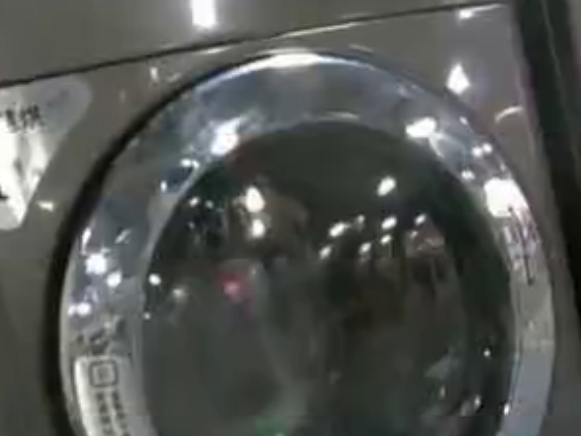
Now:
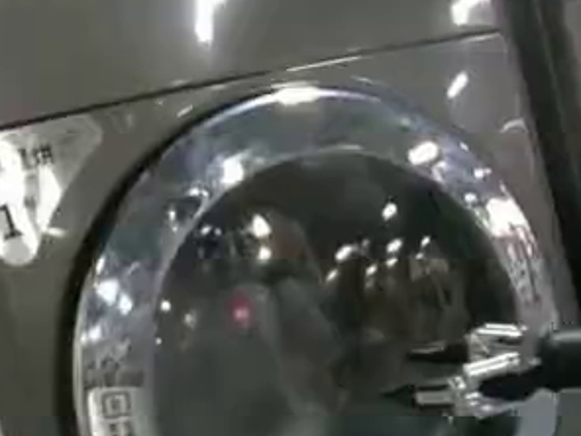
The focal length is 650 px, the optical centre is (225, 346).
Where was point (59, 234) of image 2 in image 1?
[47, 199]
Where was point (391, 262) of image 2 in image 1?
[385, 239]
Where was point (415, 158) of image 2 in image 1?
[413, 131]
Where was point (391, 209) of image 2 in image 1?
[387, 184]
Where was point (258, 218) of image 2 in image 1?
[251, 190]
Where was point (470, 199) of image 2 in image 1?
[467, 177]
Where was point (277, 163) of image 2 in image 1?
[272, 132]
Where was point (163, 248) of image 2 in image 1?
[153, 218]
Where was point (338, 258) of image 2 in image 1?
[332, 234]
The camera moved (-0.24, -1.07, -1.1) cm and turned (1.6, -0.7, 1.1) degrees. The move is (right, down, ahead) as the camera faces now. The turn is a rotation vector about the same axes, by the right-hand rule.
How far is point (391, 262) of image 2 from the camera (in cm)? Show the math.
Same point in image 1: (385, 239)
Lens distortion: small
Corrected for the turn = (385, 239) rotated by (-1.6, 0.7, -1.1) degrees = (391, 254)
Shift in y = 254 - 262 = -8 px, too small to triangulate
Estimated depth ~ 72.8 cm
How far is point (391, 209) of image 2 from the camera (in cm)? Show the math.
Same point in image 1: (387, 184)
Lens distortion: small
Corrected for the turn = (387, 184) rotated by (-1.6, 0.7, -1.1) degrees = (391, 200)
Shift in y = 200 - 209 = -9 px, too small to triangulate
Estimated depth ~ 72.7 cm
